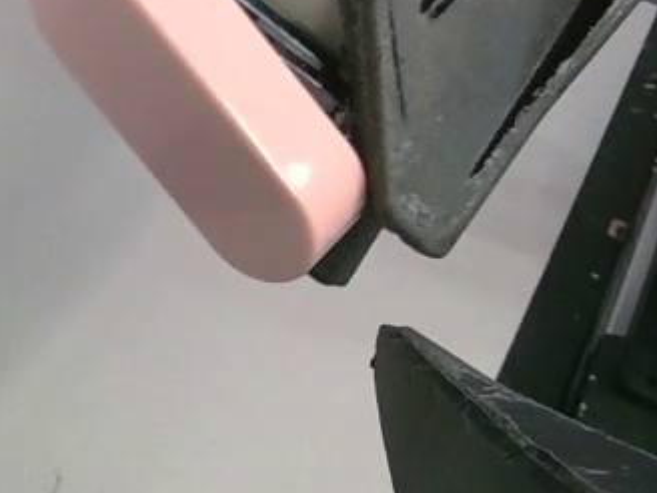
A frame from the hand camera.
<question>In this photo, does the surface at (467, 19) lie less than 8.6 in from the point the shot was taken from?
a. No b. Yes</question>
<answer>b. Yes</answer>
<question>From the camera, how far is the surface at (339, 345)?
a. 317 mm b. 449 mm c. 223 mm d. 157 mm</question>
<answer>b. 449 mm</answer>
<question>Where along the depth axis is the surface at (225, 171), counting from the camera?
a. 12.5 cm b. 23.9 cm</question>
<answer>a. 12.5 cm</answer>
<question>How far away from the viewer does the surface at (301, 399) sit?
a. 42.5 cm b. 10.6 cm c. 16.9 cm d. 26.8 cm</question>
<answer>a. 42.5 cm</answer>
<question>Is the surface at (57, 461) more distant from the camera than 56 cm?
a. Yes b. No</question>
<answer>b. No</answer>
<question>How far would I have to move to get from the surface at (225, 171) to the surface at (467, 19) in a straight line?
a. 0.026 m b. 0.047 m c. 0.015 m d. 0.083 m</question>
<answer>b. 0.047 m</answer>
